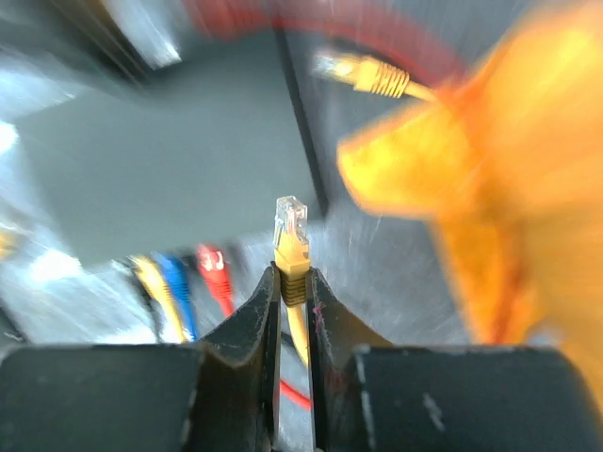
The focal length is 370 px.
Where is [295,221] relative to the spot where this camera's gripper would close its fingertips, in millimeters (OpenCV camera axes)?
(0, -23, -2)

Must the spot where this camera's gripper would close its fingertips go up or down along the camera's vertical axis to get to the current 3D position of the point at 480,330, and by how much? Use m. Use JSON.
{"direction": "down", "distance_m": 0.039}

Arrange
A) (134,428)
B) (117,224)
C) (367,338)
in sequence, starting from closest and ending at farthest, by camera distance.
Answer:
(134,428)
(367,338)
(117,224)

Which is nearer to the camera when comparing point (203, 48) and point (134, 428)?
point (134, 428)

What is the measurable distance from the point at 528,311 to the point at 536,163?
0.091 m

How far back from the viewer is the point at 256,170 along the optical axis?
0.188m

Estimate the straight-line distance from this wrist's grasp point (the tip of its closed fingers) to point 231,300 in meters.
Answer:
0.111

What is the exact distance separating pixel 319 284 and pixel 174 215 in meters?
0.115

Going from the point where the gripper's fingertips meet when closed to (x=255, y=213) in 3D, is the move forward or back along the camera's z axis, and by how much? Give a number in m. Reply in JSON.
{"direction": "forward", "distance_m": 0.047}

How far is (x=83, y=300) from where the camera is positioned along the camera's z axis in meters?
0.276

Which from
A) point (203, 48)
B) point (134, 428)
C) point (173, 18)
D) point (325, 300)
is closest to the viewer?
point (134, 428)

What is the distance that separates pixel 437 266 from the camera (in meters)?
0.214

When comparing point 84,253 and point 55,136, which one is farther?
point 84,253

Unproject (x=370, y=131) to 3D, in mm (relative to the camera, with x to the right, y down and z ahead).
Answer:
(38, -50, 194)

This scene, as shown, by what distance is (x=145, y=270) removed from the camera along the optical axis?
0.234 m

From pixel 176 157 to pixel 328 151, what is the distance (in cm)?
8.1

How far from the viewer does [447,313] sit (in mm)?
224

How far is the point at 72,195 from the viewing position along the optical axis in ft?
0.699

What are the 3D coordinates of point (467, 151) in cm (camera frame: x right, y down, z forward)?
(7.6, -3.4, 16.5)

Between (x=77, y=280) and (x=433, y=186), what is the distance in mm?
253

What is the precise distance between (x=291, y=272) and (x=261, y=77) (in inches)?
3.67

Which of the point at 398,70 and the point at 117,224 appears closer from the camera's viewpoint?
the point at 398,70

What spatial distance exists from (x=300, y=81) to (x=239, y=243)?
103mm

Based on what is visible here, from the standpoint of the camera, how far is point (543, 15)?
0.164 metres

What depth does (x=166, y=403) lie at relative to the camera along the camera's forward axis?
0.032 meters

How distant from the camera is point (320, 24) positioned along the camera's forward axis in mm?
182

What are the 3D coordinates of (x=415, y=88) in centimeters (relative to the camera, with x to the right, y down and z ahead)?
(5.8, -6.9, 18.2)
